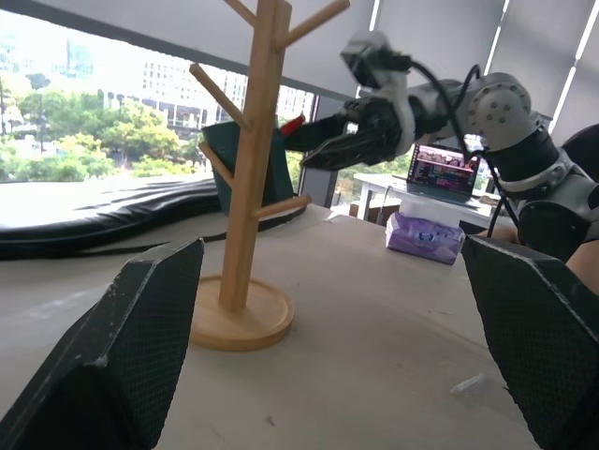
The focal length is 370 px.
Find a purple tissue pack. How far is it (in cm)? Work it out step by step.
Location: (423, 238)
Edge pixels: (419, 255), (428, 220)
Size in the image = √((428 - 419)² + (255 - 220)²) = 36 px
Real size ≈ 6.6 cm
Depth = focal length × real size / size in the image = 370 × 6.6 / 36 = 67.8 cm
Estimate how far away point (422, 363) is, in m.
0.342
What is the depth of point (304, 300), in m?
0.420
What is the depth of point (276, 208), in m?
0.310
